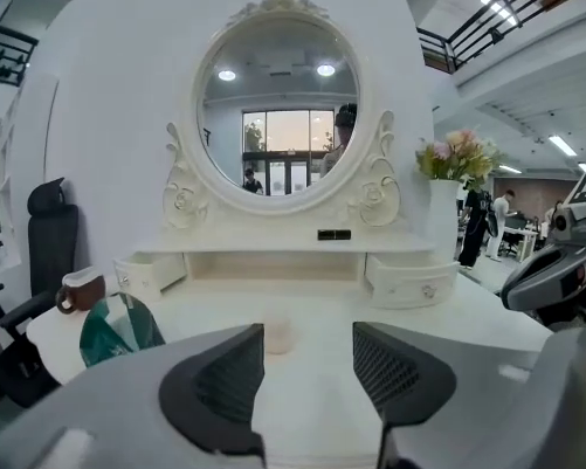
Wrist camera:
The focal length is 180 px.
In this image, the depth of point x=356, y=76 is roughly 0.366 m.
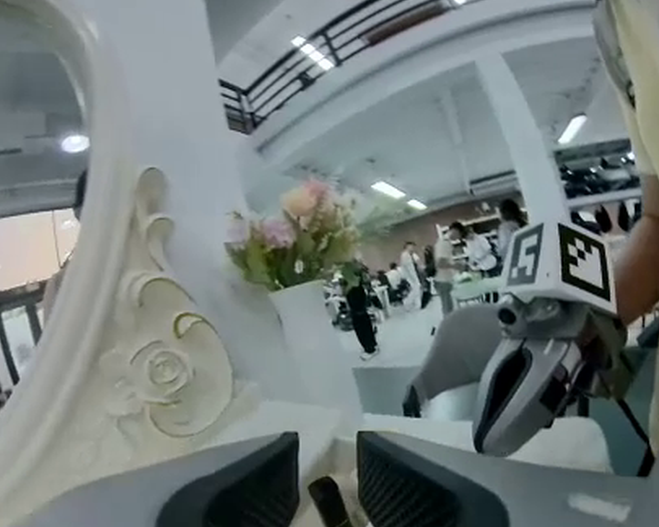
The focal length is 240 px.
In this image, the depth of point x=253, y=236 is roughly 0.264 m.
